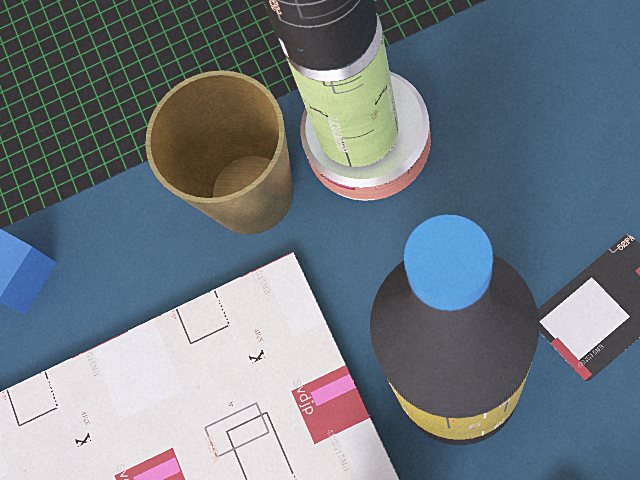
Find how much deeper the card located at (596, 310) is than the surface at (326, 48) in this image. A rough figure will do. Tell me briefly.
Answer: I'd say 0.14 metres.
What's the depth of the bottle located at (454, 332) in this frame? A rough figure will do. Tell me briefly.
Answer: The camera is 0.38 metres from the bottle located at (454, 332).
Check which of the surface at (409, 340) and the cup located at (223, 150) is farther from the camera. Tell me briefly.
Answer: That's the cup located at (223, 150).
